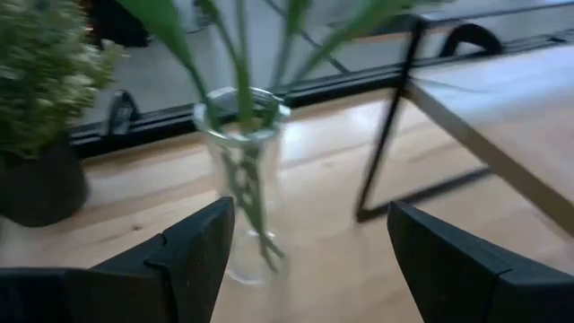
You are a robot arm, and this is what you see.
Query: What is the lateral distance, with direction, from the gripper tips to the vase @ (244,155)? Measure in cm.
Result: Left 3.3 cm.
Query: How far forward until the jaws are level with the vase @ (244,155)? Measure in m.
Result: ~0.045 m.
